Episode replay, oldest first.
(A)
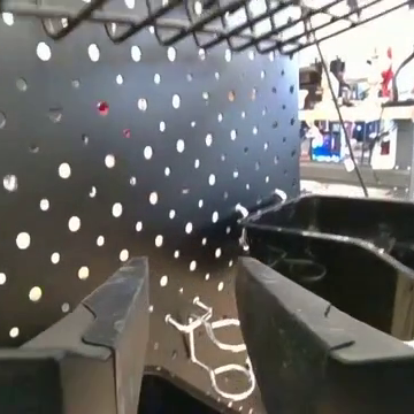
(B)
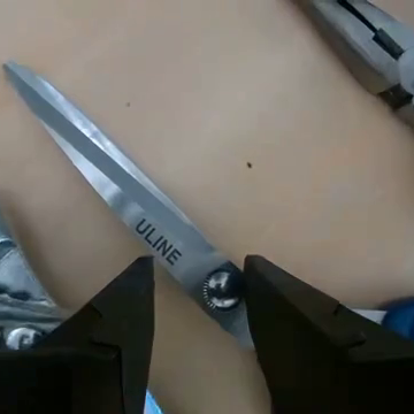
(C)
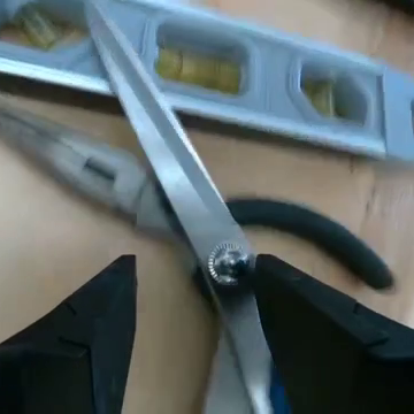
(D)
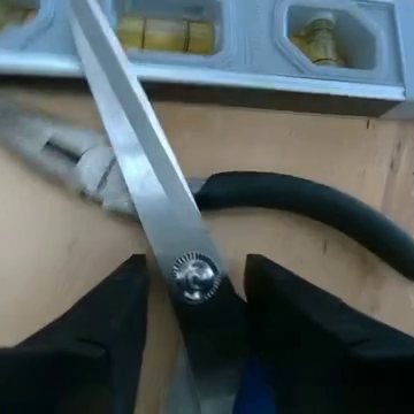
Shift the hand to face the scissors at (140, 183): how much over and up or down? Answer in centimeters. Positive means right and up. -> [-1.7, 2.8]
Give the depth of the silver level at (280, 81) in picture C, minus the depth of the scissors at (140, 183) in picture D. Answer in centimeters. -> 3.7
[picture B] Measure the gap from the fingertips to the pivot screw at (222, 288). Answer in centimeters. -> 0.7
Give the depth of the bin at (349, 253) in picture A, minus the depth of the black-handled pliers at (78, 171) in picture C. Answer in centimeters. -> 8.1
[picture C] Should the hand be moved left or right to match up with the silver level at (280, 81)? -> right
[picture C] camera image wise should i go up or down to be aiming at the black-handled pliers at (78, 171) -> up
